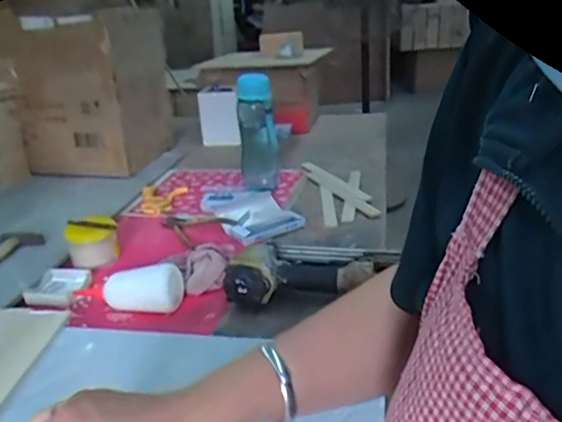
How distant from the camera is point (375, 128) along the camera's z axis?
1.58 m

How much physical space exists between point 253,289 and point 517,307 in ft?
1.72

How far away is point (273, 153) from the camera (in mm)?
1166

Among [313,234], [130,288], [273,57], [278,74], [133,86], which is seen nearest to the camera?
[130,288]

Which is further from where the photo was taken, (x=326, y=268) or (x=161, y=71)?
(x=161, y=71)

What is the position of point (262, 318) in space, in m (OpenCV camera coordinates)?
(-0.024, 0.139, 0.700)

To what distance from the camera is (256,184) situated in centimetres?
116.8

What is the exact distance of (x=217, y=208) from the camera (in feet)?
3.42

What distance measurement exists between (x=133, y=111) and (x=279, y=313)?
782 mm

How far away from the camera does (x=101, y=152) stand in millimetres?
1205

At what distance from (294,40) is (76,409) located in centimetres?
138.0

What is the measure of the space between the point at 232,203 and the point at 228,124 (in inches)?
21.29

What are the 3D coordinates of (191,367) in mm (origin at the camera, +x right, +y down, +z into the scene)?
(-102, 177, 616)

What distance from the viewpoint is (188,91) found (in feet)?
6.78

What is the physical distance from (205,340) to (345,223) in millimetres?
407

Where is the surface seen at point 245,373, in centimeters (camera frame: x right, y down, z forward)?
(-2.6, 11.6, 38.6)

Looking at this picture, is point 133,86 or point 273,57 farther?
point 273,57

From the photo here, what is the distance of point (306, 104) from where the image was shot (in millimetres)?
1612

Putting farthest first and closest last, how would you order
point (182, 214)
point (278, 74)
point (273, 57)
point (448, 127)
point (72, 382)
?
point (273, 57)
point (278, 74)
point (182, 214)
point (72, 382)
point (448, 127)

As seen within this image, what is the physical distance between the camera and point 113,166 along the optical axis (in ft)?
4.06

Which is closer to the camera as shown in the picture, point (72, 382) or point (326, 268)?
point (72, 382)

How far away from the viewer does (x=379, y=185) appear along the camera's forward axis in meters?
1.15

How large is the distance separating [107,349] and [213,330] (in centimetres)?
13.1
